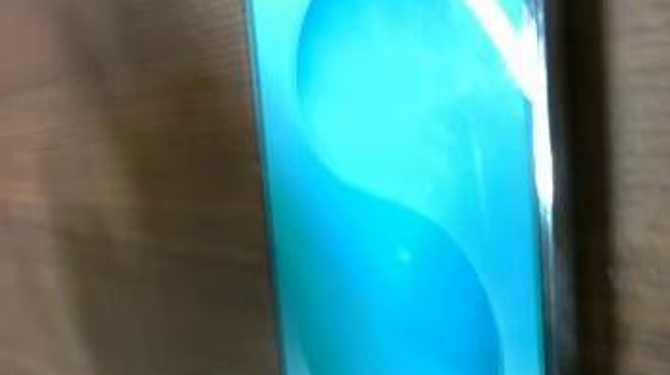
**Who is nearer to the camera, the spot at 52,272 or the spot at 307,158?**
the spot at 307,158

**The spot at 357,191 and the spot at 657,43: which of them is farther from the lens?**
the spot at 357,191

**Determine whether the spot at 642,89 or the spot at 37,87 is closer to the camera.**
the spot at 642,89

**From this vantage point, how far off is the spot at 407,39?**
4.0 inches

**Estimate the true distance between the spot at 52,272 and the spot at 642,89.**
9.2 inches

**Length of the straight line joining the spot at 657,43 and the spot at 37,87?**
9.0 inches

